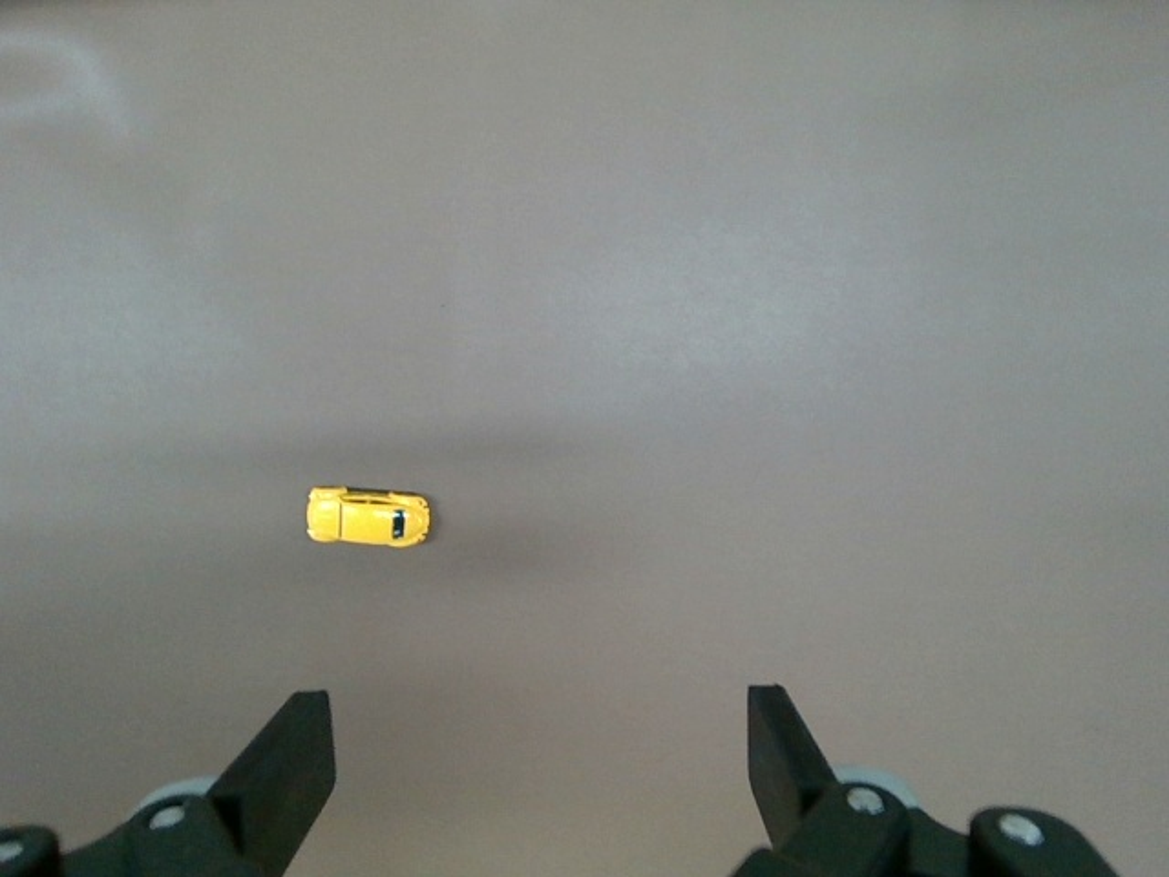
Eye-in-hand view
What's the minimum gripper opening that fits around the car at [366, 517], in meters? 0.045 m
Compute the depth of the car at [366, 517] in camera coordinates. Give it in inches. 23.4 in
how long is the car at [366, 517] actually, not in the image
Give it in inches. 4.2 in
